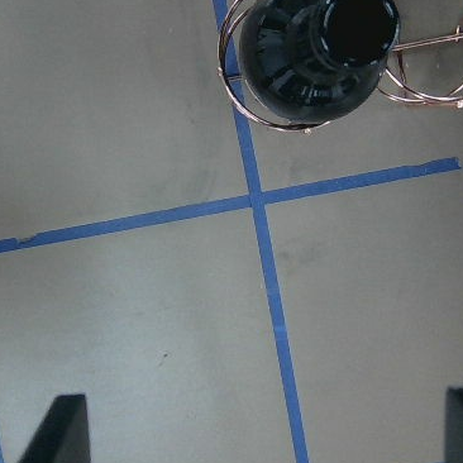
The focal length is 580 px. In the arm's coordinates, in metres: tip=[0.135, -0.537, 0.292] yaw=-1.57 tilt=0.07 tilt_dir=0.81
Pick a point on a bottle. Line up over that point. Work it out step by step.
Bottle: pixel (319, 36)
Spot straight below the gripper: (254, 244)
Offset right in the image ≈ 0.020 m
Offset up in the image ≈ 0.105 m
Image right, in the arm's axes = (cos(yaw), sin(yaw)) = (cos(-1.57), sin(-1.57)) = (0.001, -1.000)
Image up, in the arm's axes = (-sin(yaw), cos(yaw)) = (1.000, 0.001)
Move = offset right * image right + offset up * image up = 0.020 * (0.001, -1.000) + 0.105 * (1.000, 0.001) = (0.105, -0.020) m
Goal = tip + move = (0.135, -0.537) + (0.105, -0.020) = (0.240, -0.557) m
Distance to move = sqrt(0.105^2 + (-0.020)^2) = 0.107 m
Lined up to begin with (within 0.02 m)? 0.107 >= 0.02, so no
